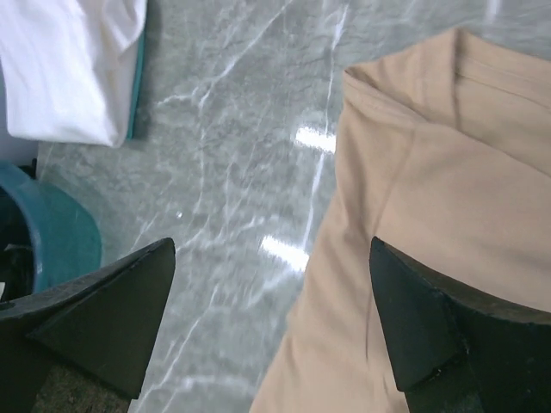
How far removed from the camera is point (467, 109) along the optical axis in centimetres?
20.9

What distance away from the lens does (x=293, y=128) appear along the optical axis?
275 millimetres

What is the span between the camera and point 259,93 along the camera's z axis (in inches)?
11.45

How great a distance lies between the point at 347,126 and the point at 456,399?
203mm

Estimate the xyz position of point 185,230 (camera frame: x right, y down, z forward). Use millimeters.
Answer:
(-99, 26, 348)

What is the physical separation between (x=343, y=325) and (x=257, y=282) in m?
0.084

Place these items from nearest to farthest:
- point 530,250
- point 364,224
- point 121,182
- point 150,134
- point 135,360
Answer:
point 135,360, point 530,250, point 364,224, point 150,134, point 121,182

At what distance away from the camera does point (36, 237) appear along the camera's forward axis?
1.133 feet

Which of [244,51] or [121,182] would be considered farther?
[121,182]

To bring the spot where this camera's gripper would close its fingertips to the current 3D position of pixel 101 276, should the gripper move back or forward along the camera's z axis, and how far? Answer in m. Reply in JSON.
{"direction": "back", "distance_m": 0.052}

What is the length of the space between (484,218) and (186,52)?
0.300m

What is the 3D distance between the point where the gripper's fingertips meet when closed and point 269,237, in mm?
145

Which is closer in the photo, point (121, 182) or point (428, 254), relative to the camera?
point (428, 254)

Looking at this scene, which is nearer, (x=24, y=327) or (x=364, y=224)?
(x=24, y=327)

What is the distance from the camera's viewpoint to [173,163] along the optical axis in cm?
35.3

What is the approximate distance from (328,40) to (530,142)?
15.3cm

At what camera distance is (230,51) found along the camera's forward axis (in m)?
0.305

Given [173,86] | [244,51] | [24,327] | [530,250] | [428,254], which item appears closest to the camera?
[24,327]

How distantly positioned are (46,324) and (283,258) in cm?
22.4

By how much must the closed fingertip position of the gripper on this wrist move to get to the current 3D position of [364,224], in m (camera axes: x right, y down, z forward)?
(0.066, -0.004, 0.099)

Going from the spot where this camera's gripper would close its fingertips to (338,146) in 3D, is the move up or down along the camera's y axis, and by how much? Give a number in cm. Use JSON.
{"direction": "up", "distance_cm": 6.2}

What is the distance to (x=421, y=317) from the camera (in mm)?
91

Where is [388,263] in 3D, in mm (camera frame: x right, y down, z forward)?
(38, 21, 120)

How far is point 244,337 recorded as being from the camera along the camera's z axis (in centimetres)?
31.5

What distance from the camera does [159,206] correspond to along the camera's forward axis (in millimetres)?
368

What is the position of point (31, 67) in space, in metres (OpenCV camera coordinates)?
(-0.297, -0.162, 0.396)

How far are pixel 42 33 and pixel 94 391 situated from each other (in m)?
0.449
